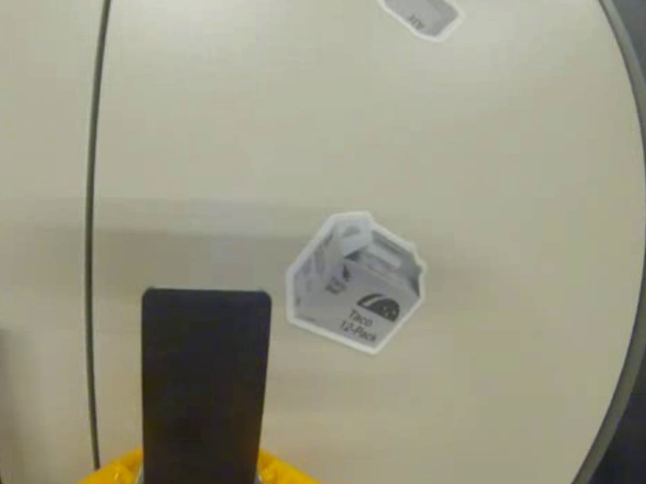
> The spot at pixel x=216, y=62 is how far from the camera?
0.127 metres
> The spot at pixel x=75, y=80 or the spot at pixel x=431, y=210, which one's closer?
the spot at pixel x=75, y=80
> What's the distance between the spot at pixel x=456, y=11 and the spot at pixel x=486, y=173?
0.077 metres
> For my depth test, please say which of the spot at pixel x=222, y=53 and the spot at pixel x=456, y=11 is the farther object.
the spot at pixel x=456, y=11
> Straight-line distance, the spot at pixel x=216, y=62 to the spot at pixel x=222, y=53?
0.005 metres
